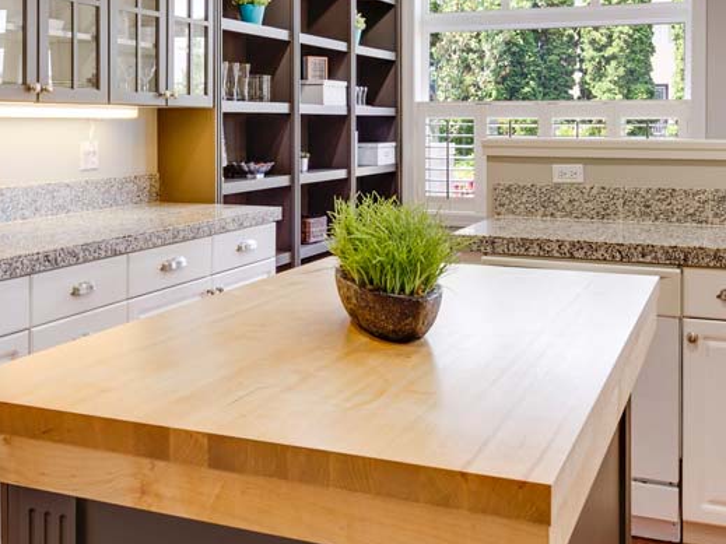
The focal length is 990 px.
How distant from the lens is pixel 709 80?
5.78 metres

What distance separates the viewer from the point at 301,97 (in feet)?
16.3

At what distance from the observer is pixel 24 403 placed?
1039 millimetres

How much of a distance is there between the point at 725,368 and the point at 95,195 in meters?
2.42

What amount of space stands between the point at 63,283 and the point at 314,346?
5.29 feet

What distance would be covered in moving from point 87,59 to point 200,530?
2557mm

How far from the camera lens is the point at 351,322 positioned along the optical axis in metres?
1.50

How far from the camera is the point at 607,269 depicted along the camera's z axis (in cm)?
291

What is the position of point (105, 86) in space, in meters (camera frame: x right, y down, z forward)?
(-0.88, -0.64, 3.40)

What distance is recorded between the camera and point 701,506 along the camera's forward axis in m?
2.88

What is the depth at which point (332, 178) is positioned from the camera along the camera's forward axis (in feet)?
17.5

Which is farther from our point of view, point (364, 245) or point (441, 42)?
point (441, 42)

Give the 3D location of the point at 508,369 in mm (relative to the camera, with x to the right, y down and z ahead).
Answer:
(177, 120, 1216)

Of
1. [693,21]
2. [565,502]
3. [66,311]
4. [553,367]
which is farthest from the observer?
[693,21]

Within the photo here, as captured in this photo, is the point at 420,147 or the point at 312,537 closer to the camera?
the point at 312,537

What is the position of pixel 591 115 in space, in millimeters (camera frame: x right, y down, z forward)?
(1390, -954, 6166)

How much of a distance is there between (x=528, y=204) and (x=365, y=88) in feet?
8.64

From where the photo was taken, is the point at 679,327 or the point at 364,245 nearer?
the point at 364,245

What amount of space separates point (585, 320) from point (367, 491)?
2.34ft

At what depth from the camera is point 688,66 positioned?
5.88 meters

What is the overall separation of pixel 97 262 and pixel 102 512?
1.88 metres

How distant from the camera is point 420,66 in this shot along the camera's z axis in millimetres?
6429

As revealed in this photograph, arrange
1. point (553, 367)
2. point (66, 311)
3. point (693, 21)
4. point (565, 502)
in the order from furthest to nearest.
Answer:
1. point (693, 21)
2. point (66, 311)
3. point (553, 367)
4. point (565, 502)
